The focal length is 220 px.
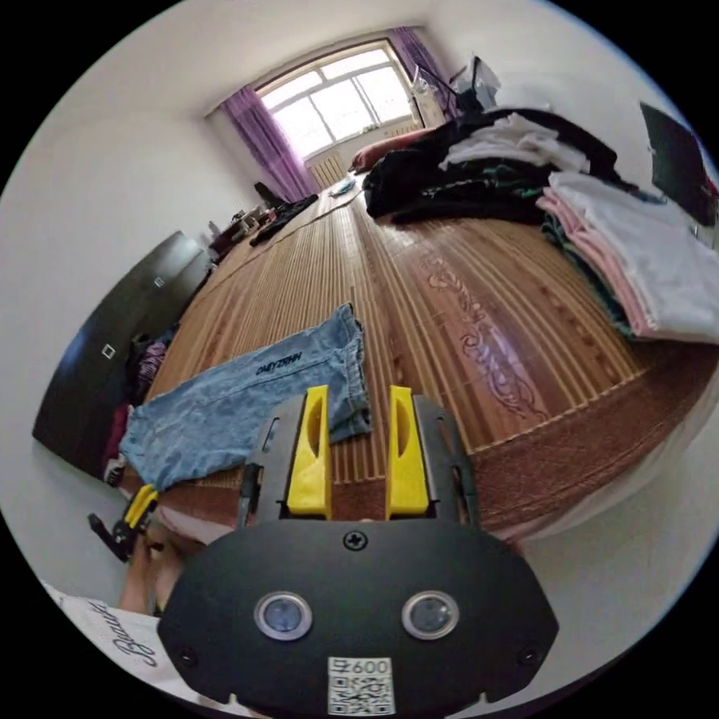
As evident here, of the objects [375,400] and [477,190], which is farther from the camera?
[477,190]

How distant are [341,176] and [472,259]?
4678 mm

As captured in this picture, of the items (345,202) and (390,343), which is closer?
(390,343)

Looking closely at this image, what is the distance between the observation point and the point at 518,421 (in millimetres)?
175

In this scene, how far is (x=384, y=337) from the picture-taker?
35.3 centimetres

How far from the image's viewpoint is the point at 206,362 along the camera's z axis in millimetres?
670

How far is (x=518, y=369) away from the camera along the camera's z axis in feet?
0.655

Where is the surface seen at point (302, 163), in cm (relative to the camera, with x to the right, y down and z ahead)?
(-107.0, -374.9, 329.2)

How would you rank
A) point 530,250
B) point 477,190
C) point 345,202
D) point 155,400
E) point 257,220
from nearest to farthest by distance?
1. point 530,250
2. point 477,190
3. point 155,400
4. point 345,202
5. point 257,220

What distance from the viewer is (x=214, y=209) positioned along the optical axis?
2.451 metres

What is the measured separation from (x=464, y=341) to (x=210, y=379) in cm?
62.4

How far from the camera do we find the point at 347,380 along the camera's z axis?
33.1 centimetres

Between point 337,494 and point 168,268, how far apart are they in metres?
2.558

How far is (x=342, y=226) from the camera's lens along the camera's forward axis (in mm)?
774

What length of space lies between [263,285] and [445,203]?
67.4 cm

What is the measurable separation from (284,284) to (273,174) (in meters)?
4.509

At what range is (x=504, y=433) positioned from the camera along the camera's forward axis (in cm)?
17.8

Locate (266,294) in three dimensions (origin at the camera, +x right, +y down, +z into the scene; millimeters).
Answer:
(-319, -224, 723)

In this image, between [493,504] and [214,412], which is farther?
[214,412]

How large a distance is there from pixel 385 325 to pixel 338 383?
120 millimetres

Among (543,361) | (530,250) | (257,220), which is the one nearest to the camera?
(543,361)

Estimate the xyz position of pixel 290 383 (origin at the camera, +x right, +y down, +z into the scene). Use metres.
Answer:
(-0.124, 0.042, 0.394)

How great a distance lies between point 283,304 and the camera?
61.1 centimetres
